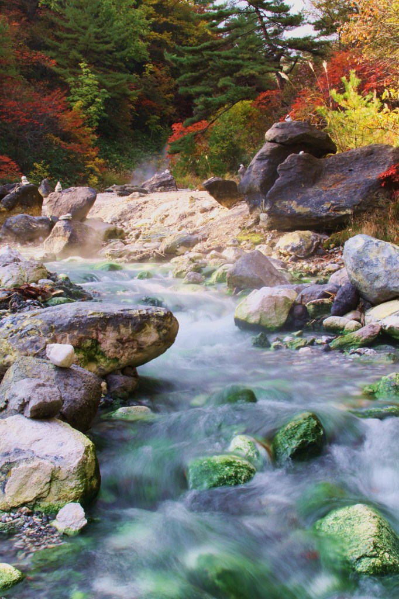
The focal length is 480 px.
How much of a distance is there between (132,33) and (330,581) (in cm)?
2558

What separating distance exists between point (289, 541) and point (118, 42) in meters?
24.6

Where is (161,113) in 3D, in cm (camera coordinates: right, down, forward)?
(-208, -1013, 2603)

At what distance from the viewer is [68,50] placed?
70.9 feet

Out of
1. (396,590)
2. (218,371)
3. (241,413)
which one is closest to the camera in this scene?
(396,590)

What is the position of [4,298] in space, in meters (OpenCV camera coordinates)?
(-2.14, -0.02, 5.27)

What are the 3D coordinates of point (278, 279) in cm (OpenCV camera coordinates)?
(112, -28, 682)

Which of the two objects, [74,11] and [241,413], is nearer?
[241,413]

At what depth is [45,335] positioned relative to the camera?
364cm

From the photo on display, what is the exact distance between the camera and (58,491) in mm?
2348

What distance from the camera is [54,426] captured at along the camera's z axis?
8.55 feet

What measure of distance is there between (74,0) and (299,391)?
2335cm

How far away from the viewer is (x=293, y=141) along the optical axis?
9211mm

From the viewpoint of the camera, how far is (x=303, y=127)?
29.8 feet

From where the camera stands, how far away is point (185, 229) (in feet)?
39.2

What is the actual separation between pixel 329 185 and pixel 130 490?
23.7 ft

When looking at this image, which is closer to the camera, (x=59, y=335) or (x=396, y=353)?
(x=59, y=335)

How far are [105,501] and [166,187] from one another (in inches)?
601

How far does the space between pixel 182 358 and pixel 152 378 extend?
0.69 meters

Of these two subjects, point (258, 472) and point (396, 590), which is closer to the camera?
point (396, 590)

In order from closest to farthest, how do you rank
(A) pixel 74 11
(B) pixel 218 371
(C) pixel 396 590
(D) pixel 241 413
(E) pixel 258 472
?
(C) pixel 396 590 → (E) pixel 258 472 → (D) pixel 241 413 → (B) pixel 218 371 → (A) pixel 74 11

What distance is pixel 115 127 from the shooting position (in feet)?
78.4

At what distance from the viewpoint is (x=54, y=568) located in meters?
2.03
